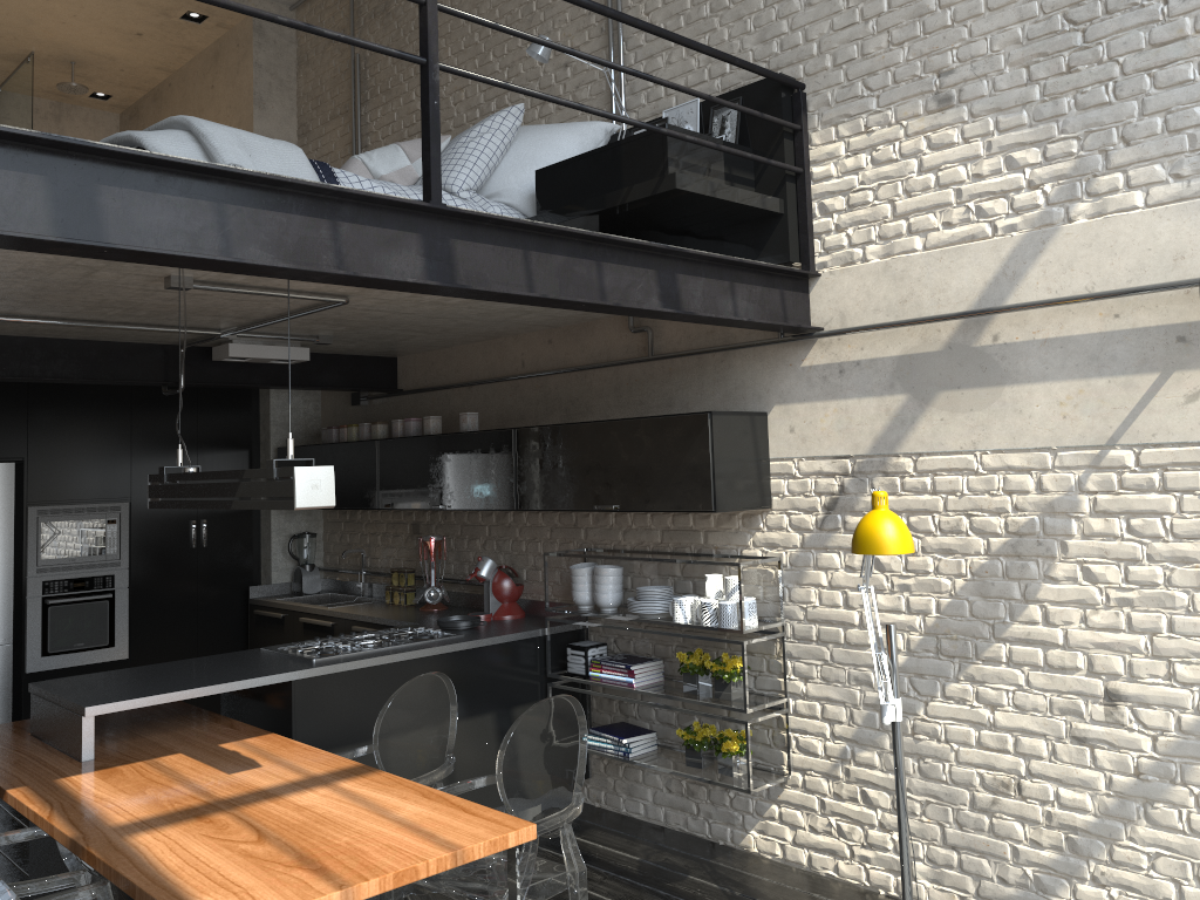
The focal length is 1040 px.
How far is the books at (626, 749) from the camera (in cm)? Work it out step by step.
Edges: (587, 747), (654, 751)
Real size ≈ 32.0 cm
Apparent size = √((654 − 587)² + (751 − 747)²) = 67 px
Depth = focal length × real size ÷ apparent size = 1040 × 32.0 ÷ 67 = 496.7 cm
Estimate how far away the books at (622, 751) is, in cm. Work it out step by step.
Edges: (587, 749), (655, 752)
Real size ≈ 32.2 cm
Apparent size = √((655 − 587)² + (752 − 749)²) = 68 px
Depth = focal length × real size ÷ apparent size = 1040 × 32.2 ÷ 68 = 492.5 cm
